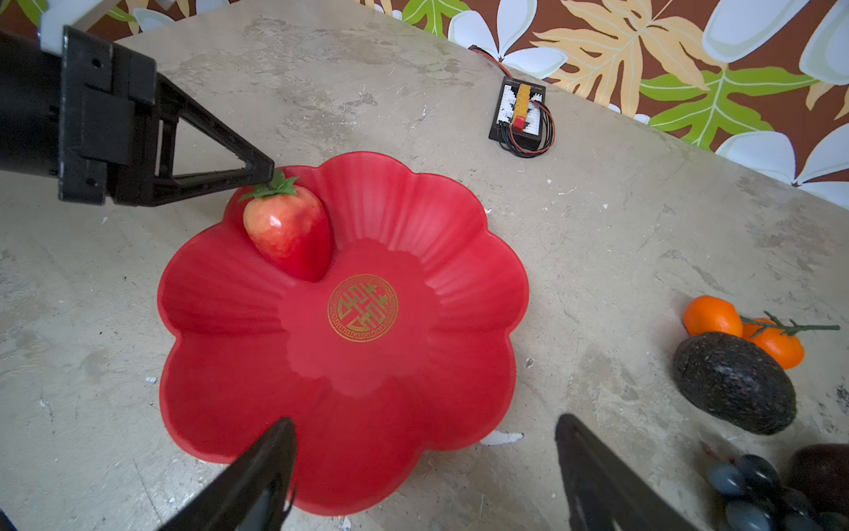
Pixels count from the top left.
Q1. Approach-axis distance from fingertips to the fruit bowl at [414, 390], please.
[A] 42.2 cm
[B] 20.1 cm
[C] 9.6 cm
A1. [C]

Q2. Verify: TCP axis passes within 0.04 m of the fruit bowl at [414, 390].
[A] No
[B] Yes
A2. [A]

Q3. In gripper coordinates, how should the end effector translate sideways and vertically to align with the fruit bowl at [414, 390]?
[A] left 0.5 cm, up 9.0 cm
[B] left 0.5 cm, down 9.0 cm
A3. [B]

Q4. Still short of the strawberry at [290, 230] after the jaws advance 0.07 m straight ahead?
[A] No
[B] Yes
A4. [B]

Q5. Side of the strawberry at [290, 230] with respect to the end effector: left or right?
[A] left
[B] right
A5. [A]

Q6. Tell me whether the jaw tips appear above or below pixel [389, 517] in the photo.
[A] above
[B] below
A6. [A]

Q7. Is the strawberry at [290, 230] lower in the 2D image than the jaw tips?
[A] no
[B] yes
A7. [A]

